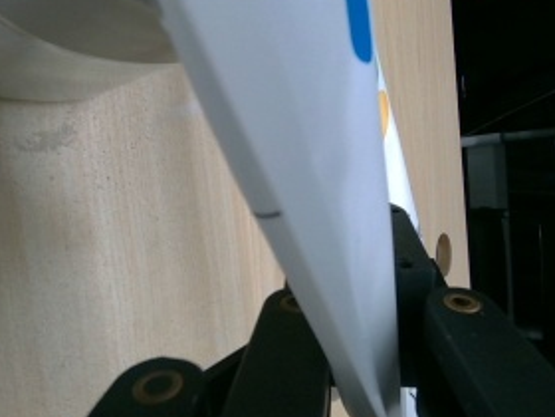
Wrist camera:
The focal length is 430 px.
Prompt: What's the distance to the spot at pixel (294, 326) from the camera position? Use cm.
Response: About 7.0 centimetres.

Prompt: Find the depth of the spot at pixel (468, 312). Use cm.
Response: About 6.8 centimetres.

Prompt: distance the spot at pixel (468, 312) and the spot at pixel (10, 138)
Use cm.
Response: About 16.2 centimetres.

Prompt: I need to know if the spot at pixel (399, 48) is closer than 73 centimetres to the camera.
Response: Yes.

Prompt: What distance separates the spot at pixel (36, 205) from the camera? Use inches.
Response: About 6.6 inches.

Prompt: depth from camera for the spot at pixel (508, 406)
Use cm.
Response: About 5.0 centimetres.

